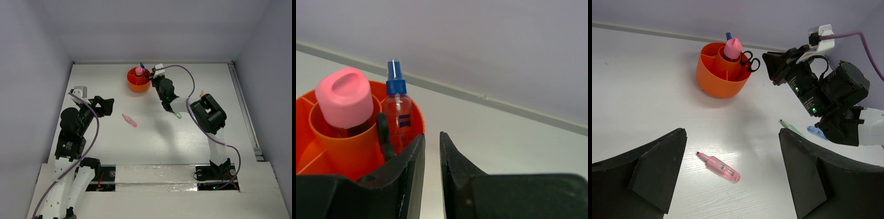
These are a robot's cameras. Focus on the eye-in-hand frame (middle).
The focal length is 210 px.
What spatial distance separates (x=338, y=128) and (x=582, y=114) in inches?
16.35

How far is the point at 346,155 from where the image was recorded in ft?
0.610

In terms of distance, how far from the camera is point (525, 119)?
0.384 m

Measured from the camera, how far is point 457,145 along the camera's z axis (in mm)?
326

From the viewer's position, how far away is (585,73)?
34.7 centimetres

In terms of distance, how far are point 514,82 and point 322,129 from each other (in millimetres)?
325

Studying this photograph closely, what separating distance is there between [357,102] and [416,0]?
0.807 feet

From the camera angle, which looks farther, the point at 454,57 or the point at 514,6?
the point at 454,57

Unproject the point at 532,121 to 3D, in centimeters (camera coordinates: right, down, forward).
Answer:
(16.2, 2.2, 38.2)

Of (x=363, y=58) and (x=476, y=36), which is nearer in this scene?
(x=476, y=36)

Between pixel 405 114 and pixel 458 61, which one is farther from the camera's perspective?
pixel 458 61

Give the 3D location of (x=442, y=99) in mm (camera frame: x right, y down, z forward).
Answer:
(0, -18, 392)

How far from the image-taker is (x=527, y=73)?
37.6cm

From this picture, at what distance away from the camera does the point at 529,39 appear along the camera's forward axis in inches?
13.25

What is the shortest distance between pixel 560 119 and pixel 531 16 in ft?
0.661

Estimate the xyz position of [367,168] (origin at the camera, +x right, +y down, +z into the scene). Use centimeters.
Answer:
(-7.3, 5.8, 20.7)

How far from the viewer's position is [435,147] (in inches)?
12.50

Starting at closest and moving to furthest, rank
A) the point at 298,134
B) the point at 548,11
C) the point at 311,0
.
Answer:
the point at 298,134, the point at 548,11, the point at 311,0

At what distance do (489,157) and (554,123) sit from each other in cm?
15.8

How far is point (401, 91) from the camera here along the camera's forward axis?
230mm

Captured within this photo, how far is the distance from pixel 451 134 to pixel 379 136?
16.8cm

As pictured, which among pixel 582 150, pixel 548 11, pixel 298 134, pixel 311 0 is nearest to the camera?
pixel 298 134

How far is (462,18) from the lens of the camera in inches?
13.44
